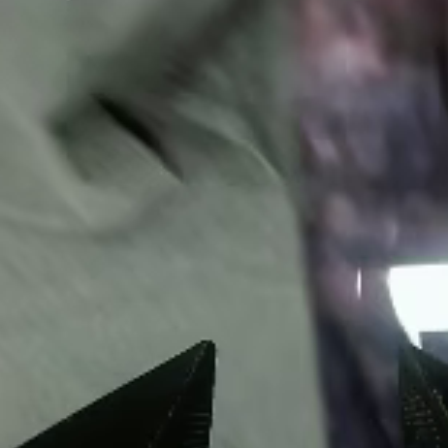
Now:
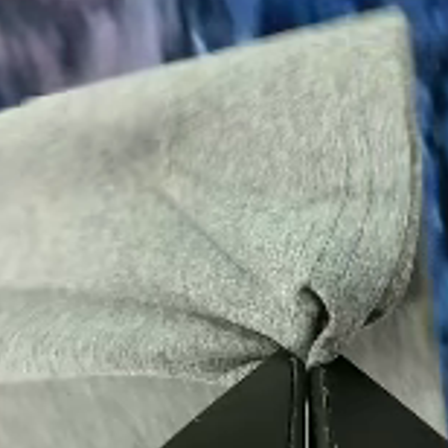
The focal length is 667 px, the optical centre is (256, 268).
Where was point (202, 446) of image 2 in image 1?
on the gripper
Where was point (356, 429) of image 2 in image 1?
on the gripper
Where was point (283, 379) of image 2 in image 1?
on the gripper
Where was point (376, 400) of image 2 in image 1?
on the gripper
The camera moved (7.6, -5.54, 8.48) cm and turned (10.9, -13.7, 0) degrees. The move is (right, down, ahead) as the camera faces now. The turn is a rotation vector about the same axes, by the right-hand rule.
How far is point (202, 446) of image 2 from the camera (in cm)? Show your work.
Same point in image 1: it moves with the camera, so can't triangulate
Estimated depth ≈ 11.1 cm
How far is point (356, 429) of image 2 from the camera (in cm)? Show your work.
Same point in image 1: it moves with the camera, so can't triangulate
Estimated depth ≈ 12.0 cm
